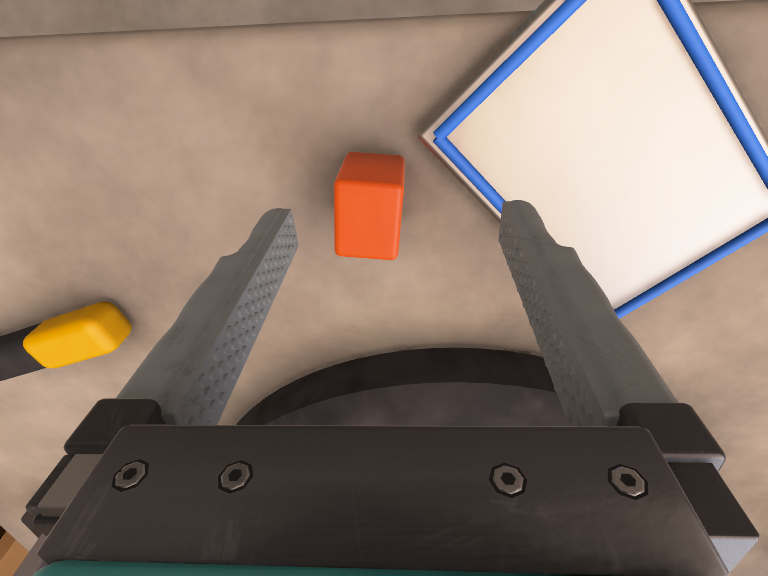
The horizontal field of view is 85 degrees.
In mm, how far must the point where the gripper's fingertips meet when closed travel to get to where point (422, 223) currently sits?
148

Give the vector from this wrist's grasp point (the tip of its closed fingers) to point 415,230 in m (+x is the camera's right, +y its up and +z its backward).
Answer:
(0.019, 0.018, -0.148)

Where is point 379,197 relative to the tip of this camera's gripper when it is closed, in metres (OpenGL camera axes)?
(-0.007, 0.026, -0.072)

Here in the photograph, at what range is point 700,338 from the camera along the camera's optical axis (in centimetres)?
35.6

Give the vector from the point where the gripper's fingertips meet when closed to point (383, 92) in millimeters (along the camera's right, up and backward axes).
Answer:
(-5, 97, -96)

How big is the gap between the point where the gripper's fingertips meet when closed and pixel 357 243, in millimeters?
91

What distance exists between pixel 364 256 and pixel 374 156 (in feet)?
0.224

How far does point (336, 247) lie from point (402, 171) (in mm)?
62

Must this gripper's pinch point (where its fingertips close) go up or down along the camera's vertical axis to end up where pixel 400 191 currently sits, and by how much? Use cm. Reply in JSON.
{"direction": "up", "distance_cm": 2.9}

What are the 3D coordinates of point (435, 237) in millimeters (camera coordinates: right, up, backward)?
(39, 38, -317)

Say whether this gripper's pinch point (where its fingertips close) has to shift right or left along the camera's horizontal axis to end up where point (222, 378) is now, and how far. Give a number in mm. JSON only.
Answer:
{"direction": "left", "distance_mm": 44}

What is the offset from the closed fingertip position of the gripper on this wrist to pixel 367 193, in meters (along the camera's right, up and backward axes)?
(-0.014, 0.028, -0.071)

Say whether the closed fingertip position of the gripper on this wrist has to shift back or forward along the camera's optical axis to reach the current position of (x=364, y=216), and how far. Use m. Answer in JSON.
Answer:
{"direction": "forward", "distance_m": 0.079}

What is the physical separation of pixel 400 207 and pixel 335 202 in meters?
0.038

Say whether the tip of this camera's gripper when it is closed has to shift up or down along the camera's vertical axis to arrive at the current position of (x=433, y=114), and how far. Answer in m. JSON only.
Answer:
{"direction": "up", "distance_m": 0.083}

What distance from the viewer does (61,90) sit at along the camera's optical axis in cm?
27.2

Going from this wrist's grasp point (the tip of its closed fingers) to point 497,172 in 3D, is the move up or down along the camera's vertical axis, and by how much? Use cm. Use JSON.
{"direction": "up", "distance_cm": 5.0}

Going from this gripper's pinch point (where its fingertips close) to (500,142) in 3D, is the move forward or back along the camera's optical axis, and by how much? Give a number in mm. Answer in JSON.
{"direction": "forward", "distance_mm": 98}

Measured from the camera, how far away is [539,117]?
25.5cm

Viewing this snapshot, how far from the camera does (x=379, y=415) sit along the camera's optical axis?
343 millimetres
